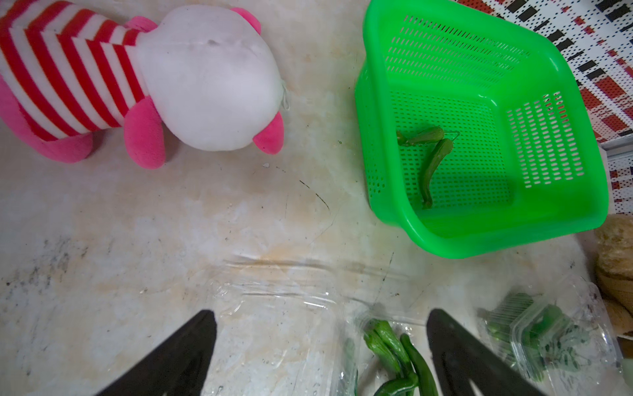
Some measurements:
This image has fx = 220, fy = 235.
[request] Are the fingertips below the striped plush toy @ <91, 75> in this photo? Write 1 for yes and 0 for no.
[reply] 1
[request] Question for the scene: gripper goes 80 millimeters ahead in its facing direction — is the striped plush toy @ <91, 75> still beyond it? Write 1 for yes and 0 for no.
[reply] 1
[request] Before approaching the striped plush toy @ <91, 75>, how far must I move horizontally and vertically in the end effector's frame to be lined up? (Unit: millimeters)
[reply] left by 152 / up by 88
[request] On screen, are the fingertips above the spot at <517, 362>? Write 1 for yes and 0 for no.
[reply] 1
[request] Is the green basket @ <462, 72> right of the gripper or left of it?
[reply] right
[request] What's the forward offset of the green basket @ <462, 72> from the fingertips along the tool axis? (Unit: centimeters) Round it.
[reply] 33
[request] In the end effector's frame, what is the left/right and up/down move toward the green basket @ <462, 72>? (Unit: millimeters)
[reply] right by 224 / up by 93
